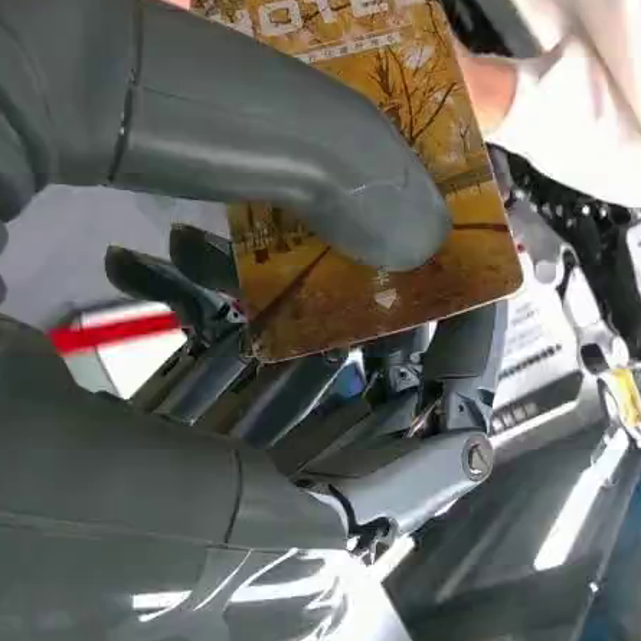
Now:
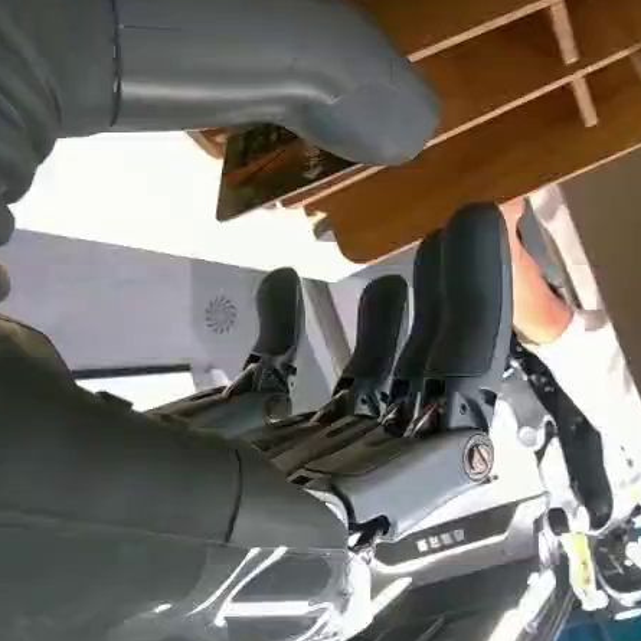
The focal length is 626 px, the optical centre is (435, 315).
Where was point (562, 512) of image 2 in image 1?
[596, 347]
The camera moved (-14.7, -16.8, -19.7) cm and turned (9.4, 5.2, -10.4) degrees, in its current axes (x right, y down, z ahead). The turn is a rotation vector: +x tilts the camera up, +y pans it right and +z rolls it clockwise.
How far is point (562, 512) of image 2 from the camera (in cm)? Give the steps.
In image 1: (596, 347)
Lens distortion: small
Corrected for the turn = (596, 347) rotated by (-9.4, -5.2, 10.4) degrees = (522, 474)
Disparity in x = 522 - 562 = -40 px
Pixels from centre = 522 - 435 = 87 px
Depth = (focal length · move right - pixels from centre · move ahead) / disparity = (626 · (-14.7) - 87 · (-19.7)) / (-40) = (-9202.2 - (-1713.9)) / (-40) = -7488.3 / (-40) = 187.2 cm
